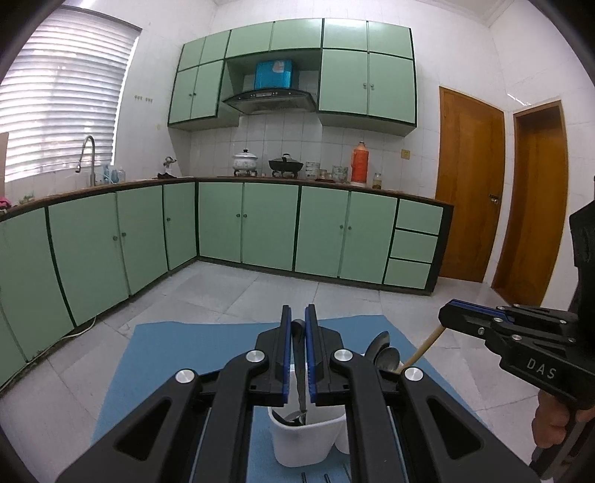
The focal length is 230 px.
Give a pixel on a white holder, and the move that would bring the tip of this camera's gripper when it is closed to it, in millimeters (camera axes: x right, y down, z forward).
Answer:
(309, 438), offset (10, 121, 13)

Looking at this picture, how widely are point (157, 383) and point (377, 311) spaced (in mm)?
1414

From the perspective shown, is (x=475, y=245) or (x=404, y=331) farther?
(x=475, y=245)

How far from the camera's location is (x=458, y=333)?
3.879 ft

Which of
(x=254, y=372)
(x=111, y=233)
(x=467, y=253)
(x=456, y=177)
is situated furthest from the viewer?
(x=467, y=253)

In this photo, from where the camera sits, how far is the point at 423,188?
188.6 centimetres

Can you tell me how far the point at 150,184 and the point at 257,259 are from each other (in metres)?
1.060

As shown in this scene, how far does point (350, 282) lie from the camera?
5.860 feet

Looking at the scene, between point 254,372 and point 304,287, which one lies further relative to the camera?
point 304,287

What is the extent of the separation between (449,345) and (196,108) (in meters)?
2.763

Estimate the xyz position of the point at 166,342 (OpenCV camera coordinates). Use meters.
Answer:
(-0.249, 0.170, 0.356)

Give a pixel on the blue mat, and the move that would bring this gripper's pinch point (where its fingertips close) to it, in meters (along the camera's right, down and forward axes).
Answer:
[186,357], offset (-0.194, 0.147, 0.204)

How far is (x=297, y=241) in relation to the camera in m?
1.774

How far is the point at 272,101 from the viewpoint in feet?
5.340

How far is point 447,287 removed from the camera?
1843 mm

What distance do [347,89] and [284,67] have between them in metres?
0.662

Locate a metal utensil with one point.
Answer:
[301, 386]

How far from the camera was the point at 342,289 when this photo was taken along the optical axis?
1.726 m

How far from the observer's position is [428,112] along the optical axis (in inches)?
64.22

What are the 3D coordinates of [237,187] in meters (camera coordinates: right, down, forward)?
(-0.486, -0.533, 1.740)
